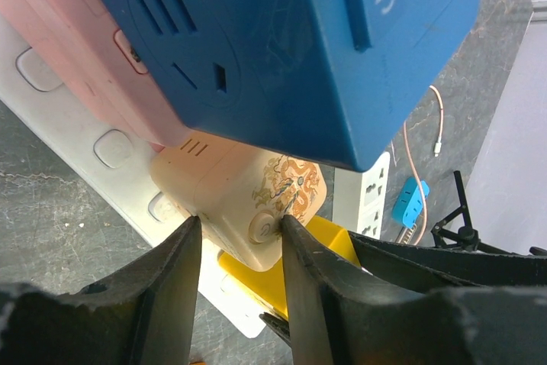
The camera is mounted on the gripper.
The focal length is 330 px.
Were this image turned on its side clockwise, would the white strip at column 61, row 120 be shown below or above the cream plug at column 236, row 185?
Above.
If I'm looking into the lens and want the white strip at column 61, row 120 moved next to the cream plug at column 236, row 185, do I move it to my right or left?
Left.
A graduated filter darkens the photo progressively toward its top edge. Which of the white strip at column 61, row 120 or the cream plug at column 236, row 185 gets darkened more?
The white strip.
